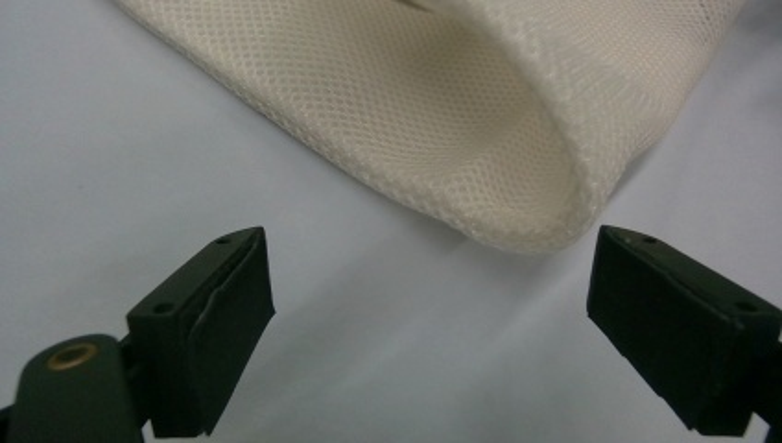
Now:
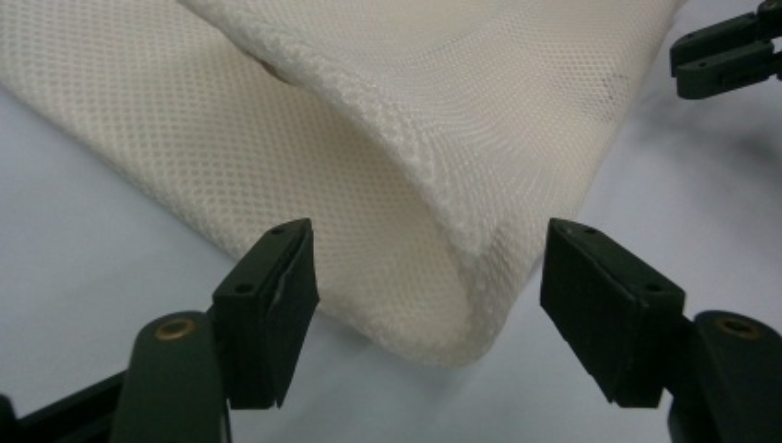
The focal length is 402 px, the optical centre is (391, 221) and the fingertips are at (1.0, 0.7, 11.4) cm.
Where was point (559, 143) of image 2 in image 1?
[649, 61]
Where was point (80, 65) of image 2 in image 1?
out of view
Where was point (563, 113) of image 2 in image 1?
[653, 33]
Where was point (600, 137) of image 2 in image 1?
[694, 58]
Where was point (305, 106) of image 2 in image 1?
[401, 19]
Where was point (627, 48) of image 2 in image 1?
out of view
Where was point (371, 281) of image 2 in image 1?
[465, 177]
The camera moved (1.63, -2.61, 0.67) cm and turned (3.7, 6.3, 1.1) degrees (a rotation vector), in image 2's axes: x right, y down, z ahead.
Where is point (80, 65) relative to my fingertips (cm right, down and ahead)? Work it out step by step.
In image 1: out of view, so can't triangulate
Depth by eye ≈ 17.2 cm
Right of the camera ≈ -13.5 cm
Down from the camera ≈ -6.8 cm
From the fingertips = (right, down, depth) − fingertips = (-13.5, -6.8, 17.2) − (1.0, 0.7, 11.4) = (-14.5, -7.5, 5.8) cm
Would the fingertips close on that exact spot? no
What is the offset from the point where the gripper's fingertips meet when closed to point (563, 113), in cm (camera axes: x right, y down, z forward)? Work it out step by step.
In image 1: (653, 33)
Lens distortion: small
With the camera's turn undone = (653, 33) rotated by (-3.7, -6.3, -1.1) degrees = (585, 70)
Shift in y = 70 − 113 = -43 px
Pixels from centre = 70 − 221 = -151 px
Depth = (focal length × move down − pixels from centre × move ahead) / shift = (402 × (-2.61) − (-151) × 0.67) / (-43) = (-1049.22 − (-101.17)) / (-43) = -948.05 / (-43) = 22.0 cm
Right of the camera = (x − centre x) × depth / focal length = (563 − 391) × 22.0 / 402 = 9.4 cm
Down from the camera = (y − centre y) × depth / focal length = (113 − 221) × 22.0 / 402 = -5.9 cm
From the fingertips = (right, down, depth) − fingertips = (9.4, -5.9, 22.0) − (1.0, 0.7, 11.4) = (8.4, -6.6, 10.6) cm
Would the fingertips close on that exact spot? no
